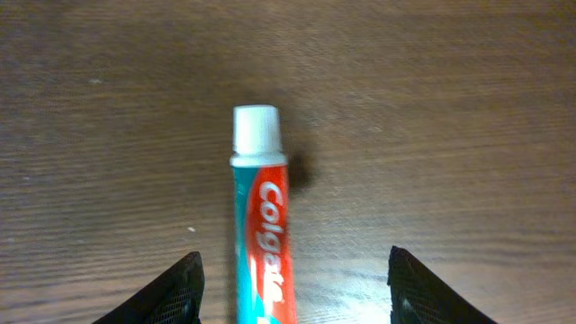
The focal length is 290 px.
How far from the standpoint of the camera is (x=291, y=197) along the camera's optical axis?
133mm

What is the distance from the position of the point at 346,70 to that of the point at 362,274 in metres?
0.10

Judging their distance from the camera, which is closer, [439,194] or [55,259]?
[55,259]

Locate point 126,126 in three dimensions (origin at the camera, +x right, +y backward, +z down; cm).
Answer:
(-6.7, -12.3, -1.5)

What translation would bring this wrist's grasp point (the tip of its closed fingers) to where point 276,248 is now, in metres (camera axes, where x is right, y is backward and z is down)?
(-0.003, -0.017, -0.001)

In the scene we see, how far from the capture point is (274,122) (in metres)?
0.11

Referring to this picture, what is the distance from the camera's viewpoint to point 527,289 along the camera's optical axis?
0.15 metres

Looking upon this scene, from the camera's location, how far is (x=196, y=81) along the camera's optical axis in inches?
4.97

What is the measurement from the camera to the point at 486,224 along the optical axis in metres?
0.15

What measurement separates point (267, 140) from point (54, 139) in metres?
0.09

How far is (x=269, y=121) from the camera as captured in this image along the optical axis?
0.11 m

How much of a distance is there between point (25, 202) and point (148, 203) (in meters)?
0.05

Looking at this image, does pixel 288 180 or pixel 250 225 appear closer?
pixel 250 225

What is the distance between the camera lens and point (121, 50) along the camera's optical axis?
0.400 feet

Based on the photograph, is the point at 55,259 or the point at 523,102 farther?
the point at 523,102

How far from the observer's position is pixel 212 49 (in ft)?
0.42

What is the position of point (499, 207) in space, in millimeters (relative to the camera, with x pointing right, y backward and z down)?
(109, -147, 24)

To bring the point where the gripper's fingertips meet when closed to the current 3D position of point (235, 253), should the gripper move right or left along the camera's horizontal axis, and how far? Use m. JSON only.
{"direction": "left", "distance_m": 0.022}

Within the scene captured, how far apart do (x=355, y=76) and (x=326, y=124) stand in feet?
0.09

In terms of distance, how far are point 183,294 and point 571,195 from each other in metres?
0.20

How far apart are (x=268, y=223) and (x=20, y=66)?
0.12 meters

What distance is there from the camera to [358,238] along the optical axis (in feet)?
0.45

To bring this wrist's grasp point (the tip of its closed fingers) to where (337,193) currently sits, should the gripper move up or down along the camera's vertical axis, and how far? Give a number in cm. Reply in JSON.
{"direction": "up", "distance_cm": 2.0}

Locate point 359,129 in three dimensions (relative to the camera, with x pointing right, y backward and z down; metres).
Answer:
(0.035, -0.136, -0.015)

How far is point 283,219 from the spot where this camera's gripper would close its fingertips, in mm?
21
